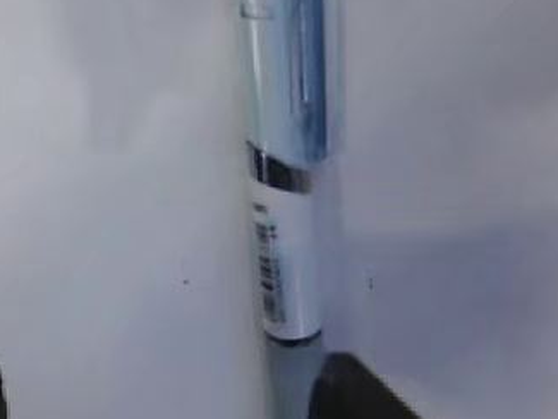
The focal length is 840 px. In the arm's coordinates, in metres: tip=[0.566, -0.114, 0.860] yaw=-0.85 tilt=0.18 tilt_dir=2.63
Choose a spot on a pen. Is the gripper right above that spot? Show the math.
Pen: at (285, 193)
Where the gripper would land: (192, 207)
Offset right in the image ≈ 0.019 m
Offset up in the image ≈ 0.009 m
Image right, in the arm's axes = (cos(yaw), sin(yaw)) = (cos(-0.85), sin(-0.85)) = (0.660, -0.751)
Image up, in the arm's axes = (-sin(yaw), cos(yaw)) = (0.751, 0.660)
Move = offset right × image right + offset up × image up = 0.019 × (0.660, -0.751) + 0.009 × (0.751, 0.660) = (0.019, -0.008) m
Target = tip + move = (0.566, -0.114) + (0.019, -0.008) = (0.585, -0.122) m
Length of the move = √(0.019² + (-0.008)²) = 0.021 m
Lined up (within 0.02 m)? 0.021 ≥ 0.02, so no
